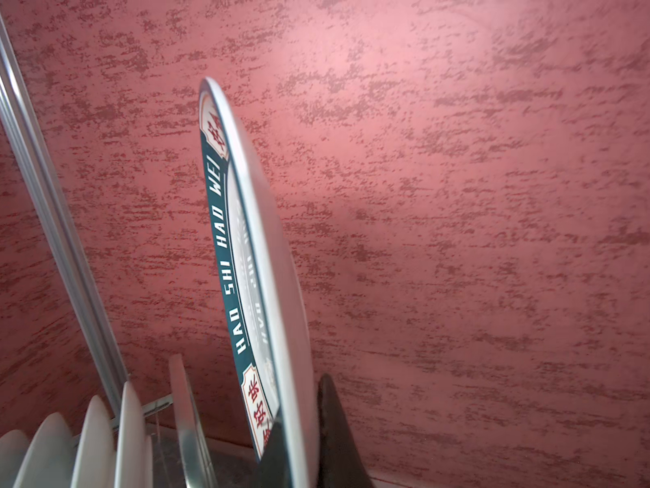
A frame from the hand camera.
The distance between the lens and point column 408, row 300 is 39.4 centimetres.
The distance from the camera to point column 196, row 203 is 40.9 centimetres.
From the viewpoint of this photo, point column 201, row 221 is 42.0 centimetres away.
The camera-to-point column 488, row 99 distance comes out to 29.5 centimetres.
